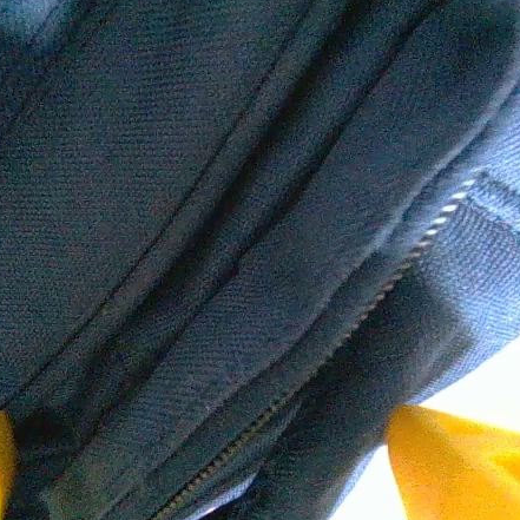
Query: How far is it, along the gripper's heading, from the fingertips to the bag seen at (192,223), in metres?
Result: Estimated 0.010 metres.
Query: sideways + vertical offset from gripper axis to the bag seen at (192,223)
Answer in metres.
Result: Shift 0.002 metres left and 0.042 metres up.
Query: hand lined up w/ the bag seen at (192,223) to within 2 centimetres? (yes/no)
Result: no
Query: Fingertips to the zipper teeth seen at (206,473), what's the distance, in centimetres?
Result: Estimated at 0.8 centimetres.
